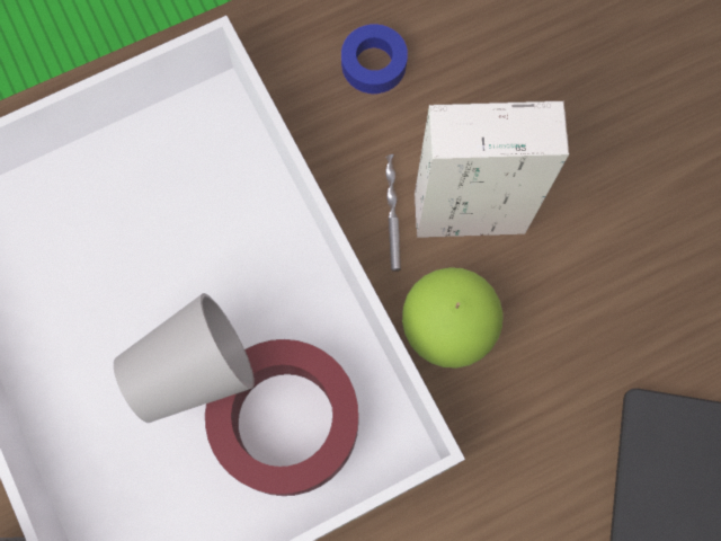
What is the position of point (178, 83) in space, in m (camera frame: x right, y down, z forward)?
(-0.157, -0.161, 0.828)

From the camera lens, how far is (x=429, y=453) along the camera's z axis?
76.0 centimetres

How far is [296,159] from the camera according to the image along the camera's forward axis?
0.749 m

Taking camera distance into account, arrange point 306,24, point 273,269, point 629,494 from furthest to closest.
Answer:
point 306,24 → point 273,269 → point 629,494

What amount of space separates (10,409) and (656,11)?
0.653m

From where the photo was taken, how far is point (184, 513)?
748 mm

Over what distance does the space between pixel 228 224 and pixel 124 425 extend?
0.185 meters

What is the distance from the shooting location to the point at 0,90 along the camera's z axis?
4.983ft

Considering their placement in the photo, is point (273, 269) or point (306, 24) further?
point (306, 24)

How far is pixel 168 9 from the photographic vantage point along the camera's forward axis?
5.110 feet

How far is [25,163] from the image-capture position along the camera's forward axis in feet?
2.705

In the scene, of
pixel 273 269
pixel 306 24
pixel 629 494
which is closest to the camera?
pixel 629 494

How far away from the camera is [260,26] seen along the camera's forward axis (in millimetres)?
863

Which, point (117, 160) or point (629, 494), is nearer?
point (629, 494)

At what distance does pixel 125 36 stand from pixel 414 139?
2.846 ft

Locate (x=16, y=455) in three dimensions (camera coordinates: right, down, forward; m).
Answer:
(-0.257, 0.139, 0.718)

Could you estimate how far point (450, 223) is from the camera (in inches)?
30.60

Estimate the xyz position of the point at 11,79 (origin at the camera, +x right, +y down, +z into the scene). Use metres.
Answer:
(-0.553, -0.303, 1.524)

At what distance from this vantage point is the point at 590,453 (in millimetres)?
764

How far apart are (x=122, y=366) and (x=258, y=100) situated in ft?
0.811

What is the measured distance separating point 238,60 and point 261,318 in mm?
212

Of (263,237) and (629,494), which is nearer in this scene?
(629,494)
